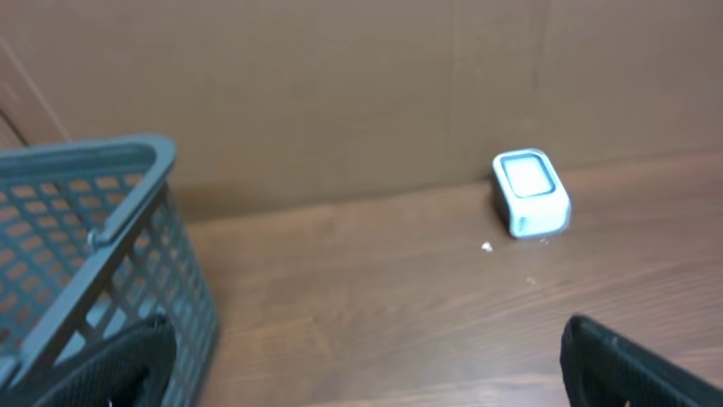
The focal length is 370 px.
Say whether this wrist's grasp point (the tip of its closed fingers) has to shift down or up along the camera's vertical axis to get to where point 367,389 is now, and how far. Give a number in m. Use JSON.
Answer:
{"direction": "down", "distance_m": 0.188}

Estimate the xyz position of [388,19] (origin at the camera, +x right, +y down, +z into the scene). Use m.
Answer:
(0.037, -0.272, 0.538)

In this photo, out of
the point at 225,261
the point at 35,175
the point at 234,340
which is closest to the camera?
the point at 35,175

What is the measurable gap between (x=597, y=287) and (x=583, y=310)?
0.048 meters

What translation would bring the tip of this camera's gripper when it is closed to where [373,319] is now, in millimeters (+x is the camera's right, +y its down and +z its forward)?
(15, 126, 416)

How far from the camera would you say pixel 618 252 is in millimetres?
547

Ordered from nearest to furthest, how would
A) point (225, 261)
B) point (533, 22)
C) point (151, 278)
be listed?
point (151, 278) → point (533, 22) → point (225, 261)

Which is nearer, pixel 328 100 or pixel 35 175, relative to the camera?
pixel 35 175

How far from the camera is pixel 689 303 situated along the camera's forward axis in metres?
0.472

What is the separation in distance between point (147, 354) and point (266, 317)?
494 millimetres

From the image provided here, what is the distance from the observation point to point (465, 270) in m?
0.556

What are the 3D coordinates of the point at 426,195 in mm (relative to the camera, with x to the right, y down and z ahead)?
(122, -18, 706)

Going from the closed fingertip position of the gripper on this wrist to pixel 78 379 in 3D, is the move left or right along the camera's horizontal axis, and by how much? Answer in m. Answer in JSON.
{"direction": "left", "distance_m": 0.046}

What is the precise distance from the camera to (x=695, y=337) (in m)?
0.439

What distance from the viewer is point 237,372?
0.474 m

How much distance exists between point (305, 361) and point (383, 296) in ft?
0.458

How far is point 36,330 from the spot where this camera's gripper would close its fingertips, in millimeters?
249

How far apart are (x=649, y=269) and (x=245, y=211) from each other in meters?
0.682

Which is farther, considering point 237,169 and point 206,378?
point 237,169

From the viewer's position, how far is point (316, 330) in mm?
507

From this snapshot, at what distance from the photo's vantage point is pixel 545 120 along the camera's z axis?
654 mm

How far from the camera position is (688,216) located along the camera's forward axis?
0.585m

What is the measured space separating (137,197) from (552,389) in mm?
337

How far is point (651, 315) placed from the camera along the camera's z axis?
46.6 cm

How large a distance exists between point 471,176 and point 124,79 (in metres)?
0.619

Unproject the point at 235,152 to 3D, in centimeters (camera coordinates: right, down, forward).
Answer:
(-22.8, -9.4, 65.5)

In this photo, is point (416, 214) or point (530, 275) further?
point (416, 214)
